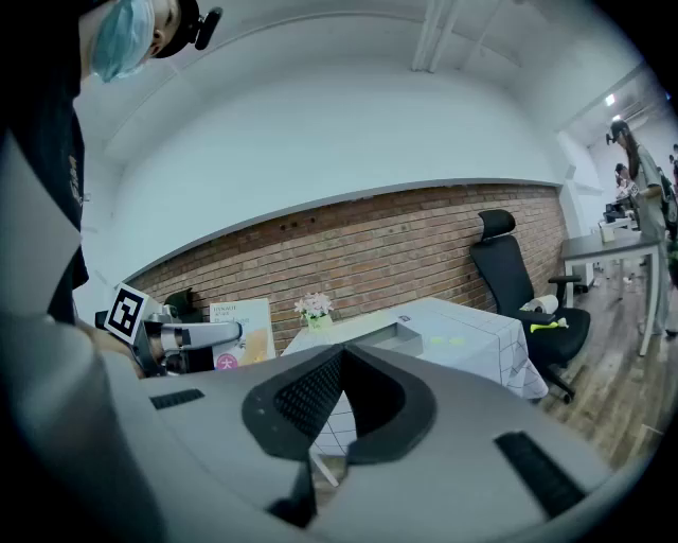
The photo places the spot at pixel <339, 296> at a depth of ninety-three centimetres.
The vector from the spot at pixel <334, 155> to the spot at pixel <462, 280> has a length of one hundred thirteen centimetres.
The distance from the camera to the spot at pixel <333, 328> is fifty-eight centimetres.
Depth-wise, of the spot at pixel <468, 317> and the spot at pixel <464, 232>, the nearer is the spot at pixel <468, 317>.
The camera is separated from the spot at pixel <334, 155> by eighty-four centimetres.
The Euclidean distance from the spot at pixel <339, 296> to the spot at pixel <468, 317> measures sixty-five centimetres.
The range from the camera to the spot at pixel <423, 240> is ninety-three centimetres.
